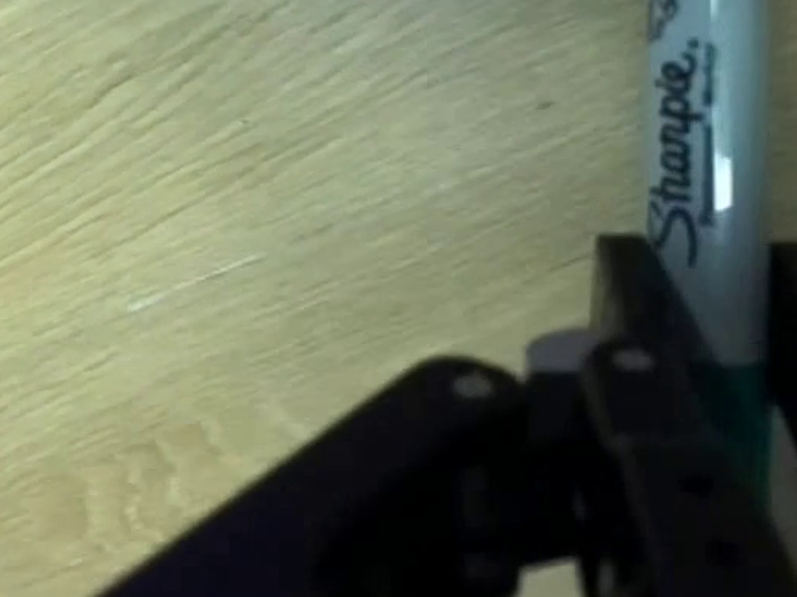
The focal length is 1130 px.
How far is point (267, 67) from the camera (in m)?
0.31
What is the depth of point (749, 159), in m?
0.16
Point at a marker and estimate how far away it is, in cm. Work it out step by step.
Position in the image: (692, 159)
Endpoints: (645, 141), (767, 140)
Apparent size = sqrt((767 - 645)^2 + (141 - 140)^2) = 122 px
Physical size: about 1.8 cm
Distance from the camera = focal length * physical size / apparent size = 1130 * 1.8 / 122 = 16.7 cm
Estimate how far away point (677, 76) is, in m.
0.17
